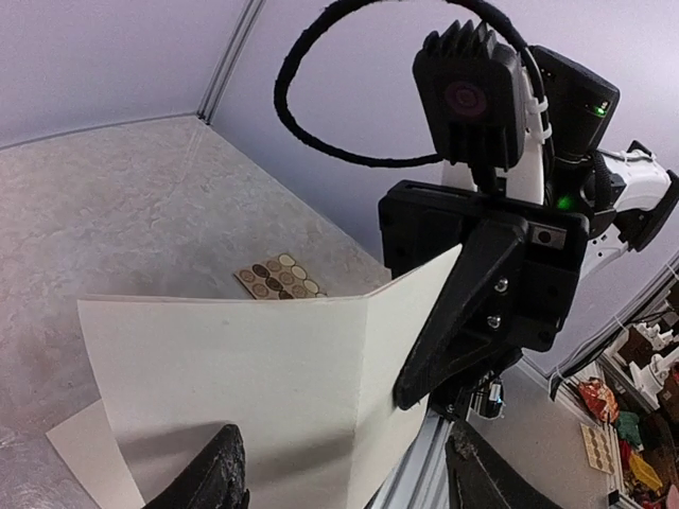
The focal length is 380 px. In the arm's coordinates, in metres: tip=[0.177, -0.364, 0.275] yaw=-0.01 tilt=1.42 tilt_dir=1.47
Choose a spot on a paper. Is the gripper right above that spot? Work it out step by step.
Paper: pixel (298, 371)
Where the gripper would land: (317, 461)
Gap right in the picture ≈ -0.018 m
Gap up in the picture ≈ 0.012 m
Picture right, in the arm's axes = (cos(yaw), sin(yaw)) = (cos(-0.01), sin(-0.01)) = (1.000, -0.010)
Picture up, in the arm's axes = (-sin(yaw), cos(yaw)) = (0.010, 1.000)
Move = gap right × picture right + gap up × picture up = -0.018 × (1.000, -0.010) + 0.012 × (0.010, 1.000) = (-0.018, 0.012) m
New position = tip + move = (0.177, -0.364) + (-0.018, 0.012) = (0.159, -0.352) m
Distance to move = √((-0.018)² + 0.012²) = 0.022 m
Lined up (within 0.02 m)? 0.022 ≥ 0.02, so no
